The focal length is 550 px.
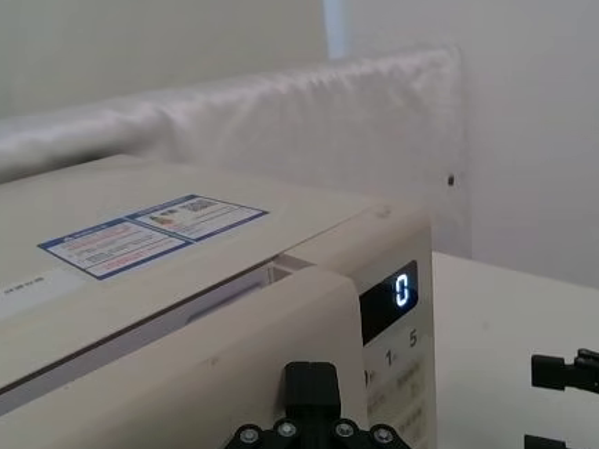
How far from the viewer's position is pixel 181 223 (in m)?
0.26

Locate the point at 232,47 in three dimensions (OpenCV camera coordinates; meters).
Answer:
(-0.089, -0.236, 0.713)

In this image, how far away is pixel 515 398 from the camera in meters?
0.51

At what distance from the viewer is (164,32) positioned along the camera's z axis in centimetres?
62.6

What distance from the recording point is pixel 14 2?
49.0 centimetres

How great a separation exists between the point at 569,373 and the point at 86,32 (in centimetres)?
52.6

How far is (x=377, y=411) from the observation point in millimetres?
252

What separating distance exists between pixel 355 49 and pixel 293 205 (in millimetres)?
703

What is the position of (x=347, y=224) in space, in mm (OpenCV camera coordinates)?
(21, 0, 245)

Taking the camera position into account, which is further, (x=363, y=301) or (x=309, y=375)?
(x=363, y=301)

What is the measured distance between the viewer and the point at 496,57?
0.79 m

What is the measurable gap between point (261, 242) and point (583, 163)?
690 millimetres

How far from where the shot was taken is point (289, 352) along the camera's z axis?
0.573 ft

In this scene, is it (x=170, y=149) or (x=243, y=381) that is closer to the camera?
(x=243, y=381)

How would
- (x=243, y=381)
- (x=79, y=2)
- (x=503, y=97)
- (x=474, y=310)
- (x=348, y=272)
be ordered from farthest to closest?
1. (x=503, y=97)
2. (x=474, y=310)
3. (x=79, y=2)
4. (x=348, y=272)
5. (x=243, y=381)

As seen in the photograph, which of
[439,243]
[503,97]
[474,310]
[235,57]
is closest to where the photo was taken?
[474,310]

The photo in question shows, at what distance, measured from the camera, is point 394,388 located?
261 mm

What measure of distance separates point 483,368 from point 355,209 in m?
0.36

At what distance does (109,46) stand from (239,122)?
173mm

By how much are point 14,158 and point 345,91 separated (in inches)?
15.92

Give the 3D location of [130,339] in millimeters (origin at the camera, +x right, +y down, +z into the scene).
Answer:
(-54, 36, 174)

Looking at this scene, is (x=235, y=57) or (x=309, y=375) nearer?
(x=309, y=375)

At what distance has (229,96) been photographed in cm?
54.0
